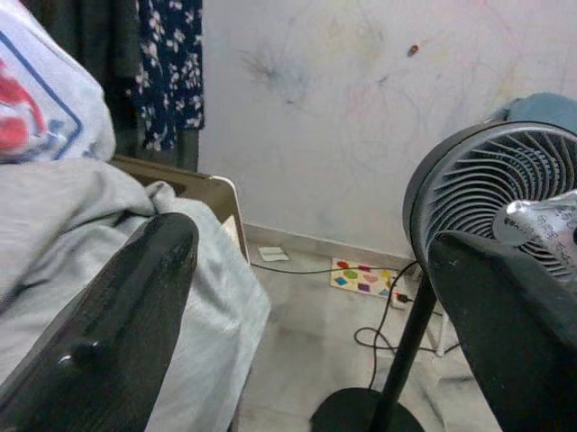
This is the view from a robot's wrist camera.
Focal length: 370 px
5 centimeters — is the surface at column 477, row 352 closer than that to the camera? no
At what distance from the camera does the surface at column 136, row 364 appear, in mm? 67
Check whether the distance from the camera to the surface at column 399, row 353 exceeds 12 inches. yes
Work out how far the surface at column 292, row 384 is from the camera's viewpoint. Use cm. 98.9
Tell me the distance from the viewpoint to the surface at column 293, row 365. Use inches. 41.2
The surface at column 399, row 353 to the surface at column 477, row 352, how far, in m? 0.727
